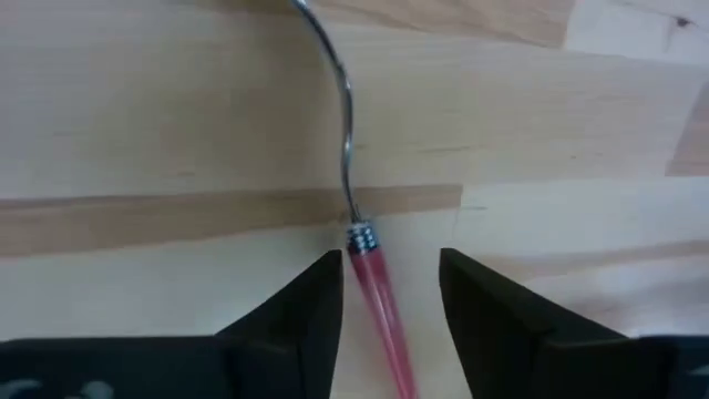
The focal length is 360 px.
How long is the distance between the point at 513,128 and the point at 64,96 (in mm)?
120

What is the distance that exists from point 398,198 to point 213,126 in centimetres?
5.7

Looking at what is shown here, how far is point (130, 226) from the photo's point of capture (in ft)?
0.302

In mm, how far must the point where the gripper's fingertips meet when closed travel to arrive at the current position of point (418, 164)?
32

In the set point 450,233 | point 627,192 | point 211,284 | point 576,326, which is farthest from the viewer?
point 627,192

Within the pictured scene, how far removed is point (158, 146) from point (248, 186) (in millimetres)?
23

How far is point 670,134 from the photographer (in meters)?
0.140

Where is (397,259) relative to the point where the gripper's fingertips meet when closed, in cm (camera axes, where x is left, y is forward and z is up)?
(-0.3, 1.4, 0.0)

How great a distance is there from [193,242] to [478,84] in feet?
0.306

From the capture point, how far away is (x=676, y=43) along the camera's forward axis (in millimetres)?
122

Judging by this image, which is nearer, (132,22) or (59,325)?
(132,22)

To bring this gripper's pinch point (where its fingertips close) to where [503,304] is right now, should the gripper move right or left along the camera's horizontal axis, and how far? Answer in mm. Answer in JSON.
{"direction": "right", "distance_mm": 18}

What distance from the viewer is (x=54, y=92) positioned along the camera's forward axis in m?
0.076

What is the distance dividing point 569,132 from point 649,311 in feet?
0.450

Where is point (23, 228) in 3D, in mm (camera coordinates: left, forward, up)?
(80, 85, -6)

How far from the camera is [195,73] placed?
83 mm

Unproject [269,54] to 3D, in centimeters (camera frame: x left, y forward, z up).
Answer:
(2.1, 8.6, 3.6)

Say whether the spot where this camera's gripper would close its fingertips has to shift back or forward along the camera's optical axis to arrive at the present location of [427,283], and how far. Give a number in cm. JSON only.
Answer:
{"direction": "forward", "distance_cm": 2.3}

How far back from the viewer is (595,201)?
143 millimetres

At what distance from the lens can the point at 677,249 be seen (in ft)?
0.576

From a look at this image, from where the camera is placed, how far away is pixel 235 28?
0.267ft

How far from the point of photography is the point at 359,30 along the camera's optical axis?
90 millimetres

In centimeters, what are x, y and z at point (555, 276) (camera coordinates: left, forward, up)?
(-8.6, 15.5, -3.2)

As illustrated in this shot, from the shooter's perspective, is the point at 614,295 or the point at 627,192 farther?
the point at 614,295

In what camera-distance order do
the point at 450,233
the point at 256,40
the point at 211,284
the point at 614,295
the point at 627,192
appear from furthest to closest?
the point at 614,295
the point at 627,192
the point at 450,233
the point at 211,284
the point at 256,40

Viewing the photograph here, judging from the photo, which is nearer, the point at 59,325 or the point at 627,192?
the point at 59,325

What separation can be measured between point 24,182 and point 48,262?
2.1 centimetres
